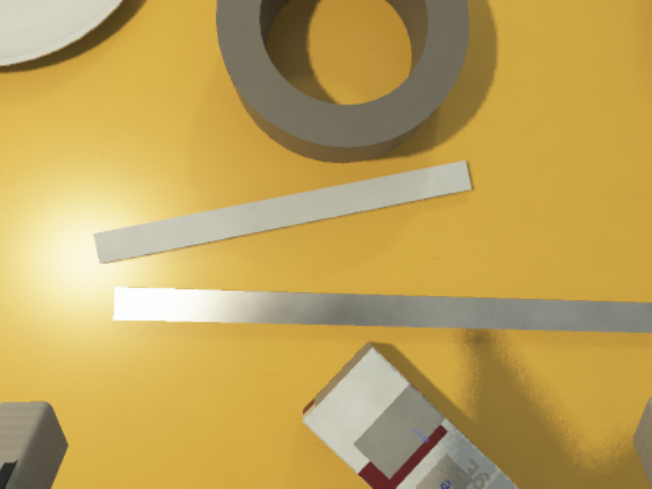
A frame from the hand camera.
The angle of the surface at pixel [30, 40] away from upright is 69°.
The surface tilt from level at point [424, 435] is 0°.
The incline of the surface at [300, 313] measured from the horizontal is 0°.
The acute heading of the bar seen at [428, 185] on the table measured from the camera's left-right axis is 12°.
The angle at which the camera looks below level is 88°.
